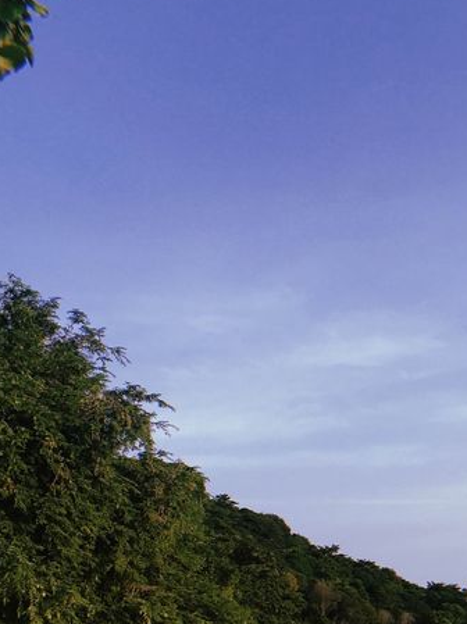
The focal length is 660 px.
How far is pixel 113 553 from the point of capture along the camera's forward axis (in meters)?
16.8

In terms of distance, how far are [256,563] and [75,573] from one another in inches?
2395

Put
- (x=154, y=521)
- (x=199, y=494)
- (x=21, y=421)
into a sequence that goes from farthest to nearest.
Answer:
(x=199, y=494)
(x=154, y=521)
(x=21, y=421)

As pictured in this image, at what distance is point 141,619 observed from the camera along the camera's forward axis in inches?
674

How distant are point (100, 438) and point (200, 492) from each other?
20.3ft

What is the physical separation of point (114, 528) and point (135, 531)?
1.26 meters

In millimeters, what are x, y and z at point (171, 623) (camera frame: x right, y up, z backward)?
(-1727, -8580, -17281)

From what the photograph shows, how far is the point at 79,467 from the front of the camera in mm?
16075

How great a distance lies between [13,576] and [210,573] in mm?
30360

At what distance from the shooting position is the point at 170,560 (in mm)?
21912

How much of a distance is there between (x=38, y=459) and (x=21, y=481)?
77 cm

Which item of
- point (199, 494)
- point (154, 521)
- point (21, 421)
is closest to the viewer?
point (21, 421)

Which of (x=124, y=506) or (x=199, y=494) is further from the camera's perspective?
(x=199, y=494)

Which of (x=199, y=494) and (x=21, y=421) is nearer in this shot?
(x=21, y=421)

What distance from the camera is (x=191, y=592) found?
73.7 ft

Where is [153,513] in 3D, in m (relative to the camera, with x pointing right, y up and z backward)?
(-2.26, -5.69, -18.14)

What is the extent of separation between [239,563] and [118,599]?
57.0 meters

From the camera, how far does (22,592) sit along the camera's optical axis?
507 inches

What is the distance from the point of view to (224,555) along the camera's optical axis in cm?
5985

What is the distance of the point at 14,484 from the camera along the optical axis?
1418cm

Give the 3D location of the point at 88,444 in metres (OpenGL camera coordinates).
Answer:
(-3.66, -3.37, -16.58)

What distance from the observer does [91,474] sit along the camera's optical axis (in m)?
16.3
